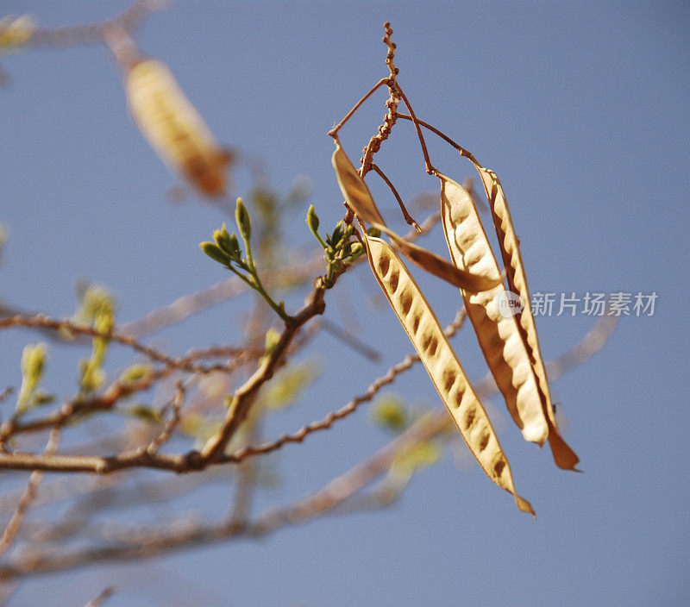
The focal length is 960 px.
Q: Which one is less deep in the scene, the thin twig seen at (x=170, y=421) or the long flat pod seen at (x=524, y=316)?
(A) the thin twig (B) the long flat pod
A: B
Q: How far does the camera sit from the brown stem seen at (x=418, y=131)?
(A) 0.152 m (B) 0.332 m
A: B
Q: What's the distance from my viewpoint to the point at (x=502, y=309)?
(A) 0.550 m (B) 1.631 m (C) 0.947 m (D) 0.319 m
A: D
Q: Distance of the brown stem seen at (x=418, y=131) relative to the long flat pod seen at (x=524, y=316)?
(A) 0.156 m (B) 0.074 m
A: B
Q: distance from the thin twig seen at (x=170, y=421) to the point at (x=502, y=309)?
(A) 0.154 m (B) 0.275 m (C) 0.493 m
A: A
